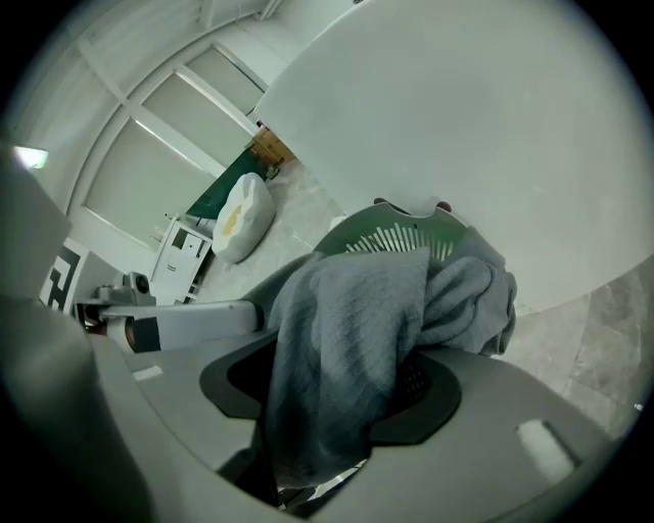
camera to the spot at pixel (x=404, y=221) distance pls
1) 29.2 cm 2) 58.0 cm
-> 1) 29.2 cm
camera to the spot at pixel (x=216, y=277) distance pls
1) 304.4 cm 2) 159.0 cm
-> 2) 159.0 cm
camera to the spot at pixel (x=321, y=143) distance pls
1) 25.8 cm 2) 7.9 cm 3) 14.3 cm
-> 1) 25.8 cm
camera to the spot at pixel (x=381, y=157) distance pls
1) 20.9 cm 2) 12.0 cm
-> 1) 20.9 cm
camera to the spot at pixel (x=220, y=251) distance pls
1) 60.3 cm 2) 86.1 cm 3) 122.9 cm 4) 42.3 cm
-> 3) 122.9 cm
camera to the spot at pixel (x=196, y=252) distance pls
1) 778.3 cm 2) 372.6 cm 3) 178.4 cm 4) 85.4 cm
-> 3) 178.4 cm
